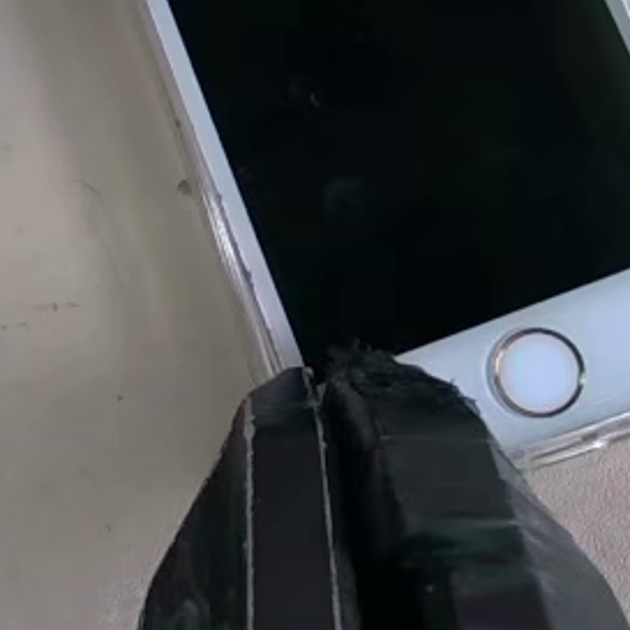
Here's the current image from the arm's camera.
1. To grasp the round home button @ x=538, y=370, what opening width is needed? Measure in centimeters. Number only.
1.0
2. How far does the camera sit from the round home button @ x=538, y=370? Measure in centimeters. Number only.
10.5
